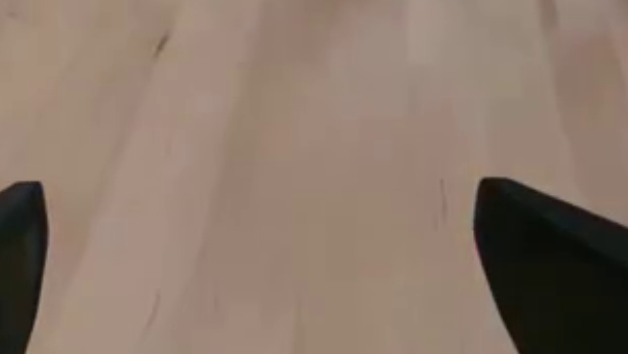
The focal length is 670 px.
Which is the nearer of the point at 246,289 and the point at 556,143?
the point at 246,289

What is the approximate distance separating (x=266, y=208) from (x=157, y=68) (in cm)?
10.2

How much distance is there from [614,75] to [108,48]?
325mm

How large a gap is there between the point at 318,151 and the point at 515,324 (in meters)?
0.249

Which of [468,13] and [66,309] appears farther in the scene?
[468,13]

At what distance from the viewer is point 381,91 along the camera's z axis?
0.392 m

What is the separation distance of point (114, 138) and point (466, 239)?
177mm

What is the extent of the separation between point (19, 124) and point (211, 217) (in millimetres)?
104

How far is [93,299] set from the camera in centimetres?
26.4

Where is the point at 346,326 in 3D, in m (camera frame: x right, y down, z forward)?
(0.012, 0.062, 0.294)

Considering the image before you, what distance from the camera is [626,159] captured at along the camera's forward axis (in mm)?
414

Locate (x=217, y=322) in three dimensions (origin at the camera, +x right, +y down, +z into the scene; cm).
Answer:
(-4.1, 5.9, 27.6)

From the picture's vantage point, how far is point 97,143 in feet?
1.018

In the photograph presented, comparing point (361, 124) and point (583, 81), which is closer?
point (361, 124)

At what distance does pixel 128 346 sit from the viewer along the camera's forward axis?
25.7 cm

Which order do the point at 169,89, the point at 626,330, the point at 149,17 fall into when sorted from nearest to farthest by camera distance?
the point at 626,330 < the point at 169,89 < the point at 149,17

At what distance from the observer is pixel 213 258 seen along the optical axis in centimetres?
29.3

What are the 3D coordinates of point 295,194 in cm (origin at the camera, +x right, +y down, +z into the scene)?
(-1.0, 0.8, 32.8)

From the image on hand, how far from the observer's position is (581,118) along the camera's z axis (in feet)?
1.404

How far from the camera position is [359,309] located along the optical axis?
0.301 metres

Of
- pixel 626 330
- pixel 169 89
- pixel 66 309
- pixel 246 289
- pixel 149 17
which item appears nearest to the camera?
pixel 626 330

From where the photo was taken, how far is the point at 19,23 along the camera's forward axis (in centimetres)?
34.3

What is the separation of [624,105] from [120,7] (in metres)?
0.316
